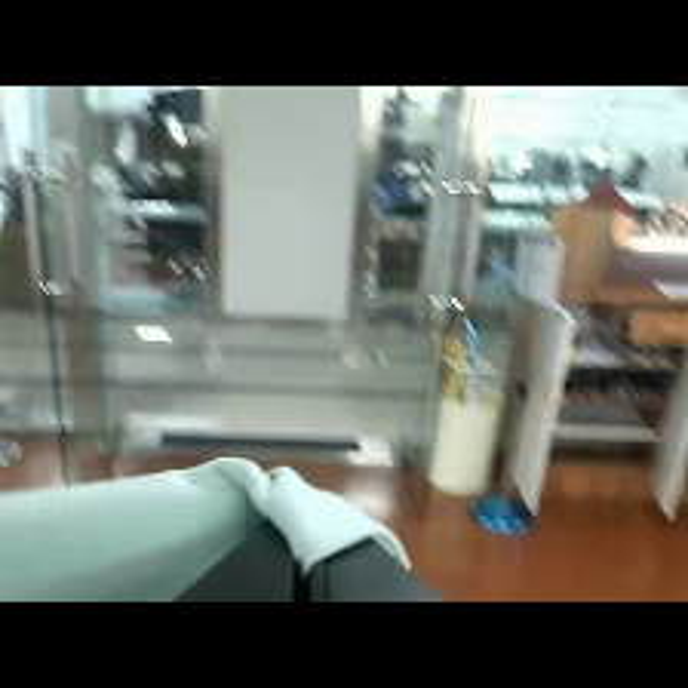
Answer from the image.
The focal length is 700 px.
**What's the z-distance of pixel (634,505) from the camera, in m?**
That's 1.435 m.

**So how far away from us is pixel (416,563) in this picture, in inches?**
48.5 in from the camera.

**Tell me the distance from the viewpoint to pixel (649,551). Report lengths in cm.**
Somewhere near 129.9 cm.

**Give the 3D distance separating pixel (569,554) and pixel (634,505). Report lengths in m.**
Close to 0.252 m.

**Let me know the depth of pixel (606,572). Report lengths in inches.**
It's about 48.8 in away.

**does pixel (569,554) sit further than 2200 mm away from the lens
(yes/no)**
No.

